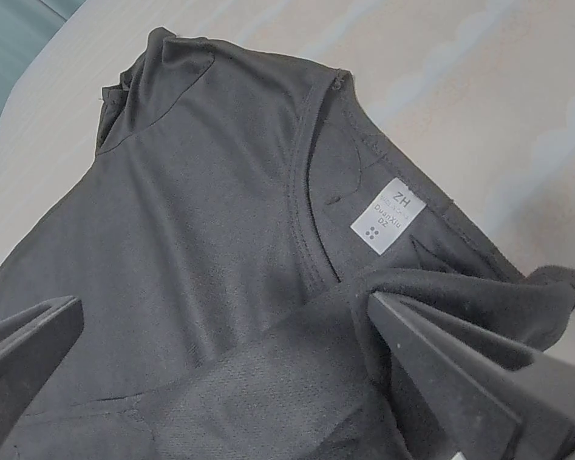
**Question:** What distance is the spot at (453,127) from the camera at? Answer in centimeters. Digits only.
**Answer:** 14.8

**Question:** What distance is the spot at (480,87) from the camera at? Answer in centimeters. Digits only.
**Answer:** 14.4

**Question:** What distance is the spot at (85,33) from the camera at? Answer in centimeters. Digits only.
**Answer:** 55.5

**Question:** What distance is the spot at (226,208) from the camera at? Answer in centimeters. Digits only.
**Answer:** 19.2

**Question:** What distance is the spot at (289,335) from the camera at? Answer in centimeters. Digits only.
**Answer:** 14.2

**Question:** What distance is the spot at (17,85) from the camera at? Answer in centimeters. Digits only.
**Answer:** 89.5

